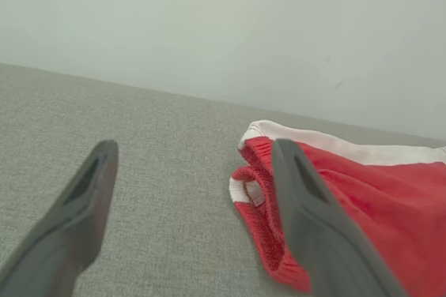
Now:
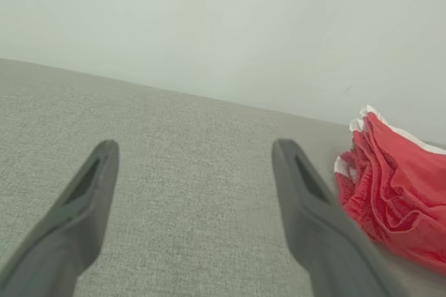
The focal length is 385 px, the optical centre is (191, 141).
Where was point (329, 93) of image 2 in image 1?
[320, 88]
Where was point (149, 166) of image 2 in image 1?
[121, 180]
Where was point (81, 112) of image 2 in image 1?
[49, 119]
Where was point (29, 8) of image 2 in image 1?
[0, 3]
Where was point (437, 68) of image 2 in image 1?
[433, 59]
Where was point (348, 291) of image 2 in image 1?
on the gripper
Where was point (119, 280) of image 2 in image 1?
out of view
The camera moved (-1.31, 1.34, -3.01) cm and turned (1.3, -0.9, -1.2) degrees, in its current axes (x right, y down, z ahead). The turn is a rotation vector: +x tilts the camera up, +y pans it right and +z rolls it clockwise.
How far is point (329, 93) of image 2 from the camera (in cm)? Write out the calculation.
In image 1: (320, 88)
Lens distortion: small
Without the rotation = (320, 88) rotated by (-1.3, 0.9, 1.2) degrees = (327, 99)
Parallax in y = 99 - 93 = 6 px, too small to triangulate
Depth ~ 63.6 cm
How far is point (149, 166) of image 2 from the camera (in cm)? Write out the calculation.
In image 1: (121, 180)
Lens distortion: small
Without the rotation = (121, 180) rotated by (-1.3, 0.9, 1.2) degrees = (126, 187)
Parallax in x = 126 - 149 = -23 px
Pixels from centre = 126 - 191 = -65 px
Depth = (focal length * move right - pixels from centre * move ahead) / parallax = (385 * (-1.31) - (-65) * (-3.01)) / (-23) = (-504.35 - 195.65) / (-23) = -700 / (-23) = 30.4 cm
